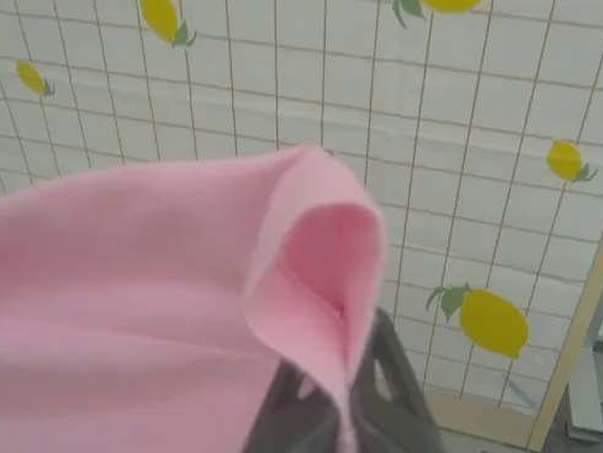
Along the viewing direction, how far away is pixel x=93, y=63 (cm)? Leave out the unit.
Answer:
62.4
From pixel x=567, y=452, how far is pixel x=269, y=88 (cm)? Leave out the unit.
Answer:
51.5
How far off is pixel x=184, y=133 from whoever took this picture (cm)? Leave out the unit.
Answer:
63.3
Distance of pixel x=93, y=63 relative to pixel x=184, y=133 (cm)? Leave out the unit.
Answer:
11.3
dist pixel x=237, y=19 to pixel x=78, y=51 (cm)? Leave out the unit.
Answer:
18.1
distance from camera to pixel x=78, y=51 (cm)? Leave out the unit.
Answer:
62.2
